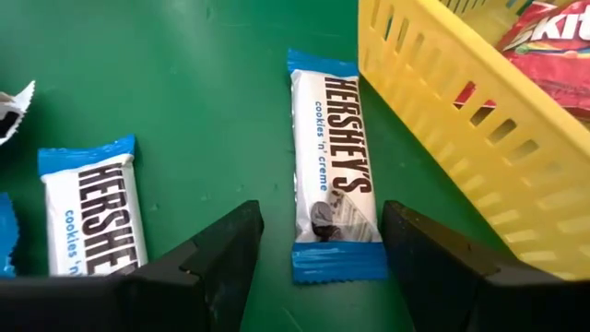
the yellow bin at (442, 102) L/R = right
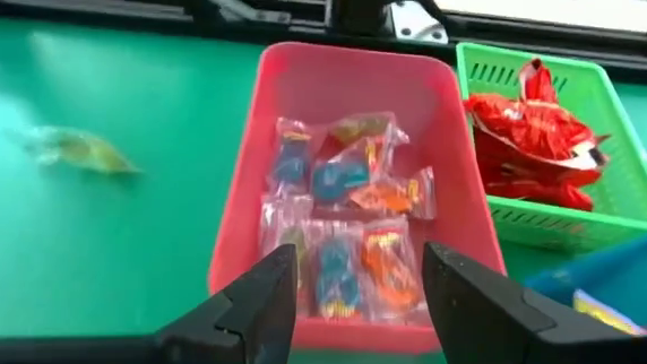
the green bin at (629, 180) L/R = right
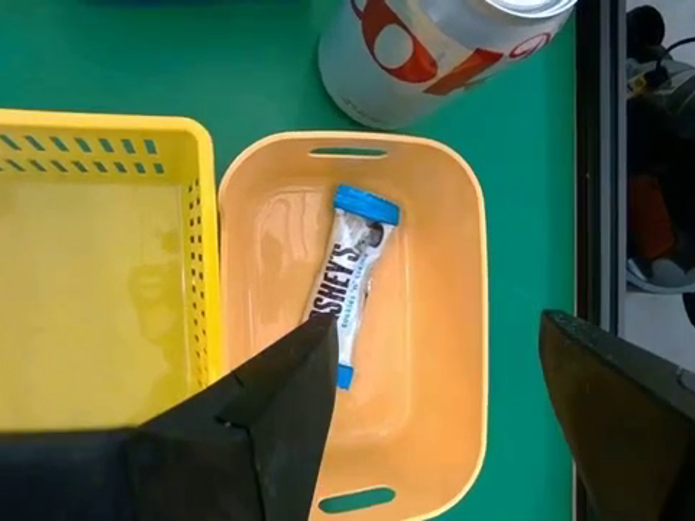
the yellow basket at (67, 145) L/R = left
